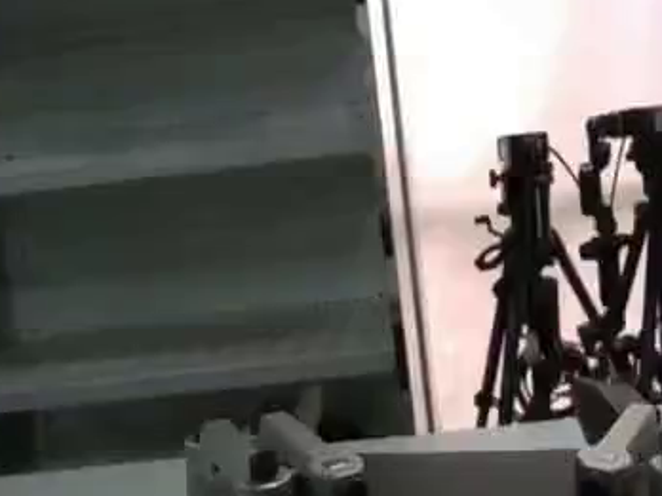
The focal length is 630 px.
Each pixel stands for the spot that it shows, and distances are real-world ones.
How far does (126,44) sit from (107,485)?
1.146m

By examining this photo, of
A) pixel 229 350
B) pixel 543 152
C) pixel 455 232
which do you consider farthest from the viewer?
pixel 455 232

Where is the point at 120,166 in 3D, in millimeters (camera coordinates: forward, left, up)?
(1084, 331, 131)

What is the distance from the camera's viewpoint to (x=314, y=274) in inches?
56.09

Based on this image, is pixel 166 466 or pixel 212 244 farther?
pixel 212 244

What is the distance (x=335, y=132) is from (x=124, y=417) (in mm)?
866

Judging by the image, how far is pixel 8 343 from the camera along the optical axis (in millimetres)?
1530

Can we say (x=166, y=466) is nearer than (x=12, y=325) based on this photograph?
Yes

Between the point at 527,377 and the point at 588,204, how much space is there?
0.332 metres

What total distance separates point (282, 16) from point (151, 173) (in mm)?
543

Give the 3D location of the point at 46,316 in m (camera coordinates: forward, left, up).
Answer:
(1.535, 0.631, -0.156)

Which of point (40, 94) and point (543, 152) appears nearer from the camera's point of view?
point (543, 152)

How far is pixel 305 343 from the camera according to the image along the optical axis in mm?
1153

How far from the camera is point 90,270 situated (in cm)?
150.6

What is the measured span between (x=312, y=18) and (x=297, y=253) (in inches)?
20.31

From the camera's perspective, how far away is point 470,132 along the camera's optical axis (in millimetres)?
1484

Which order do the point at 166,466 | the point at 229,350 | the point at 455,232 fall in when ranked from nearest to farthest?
the point at 166,466 → the point at 229,350 → the point at 455,232

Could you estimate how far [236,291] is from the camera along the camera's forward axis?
145.8cm

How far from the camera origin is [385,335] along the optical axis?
3.703 ft

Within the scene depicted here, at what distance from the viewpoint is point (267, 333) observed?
1270 millimetres

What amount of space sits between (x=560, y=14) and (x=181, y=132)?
945 mm

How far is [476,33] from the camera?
148.7 centimetres

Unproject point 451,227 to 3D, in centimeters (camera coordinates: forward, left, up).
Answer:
(143.8, -28.1, 4.8)
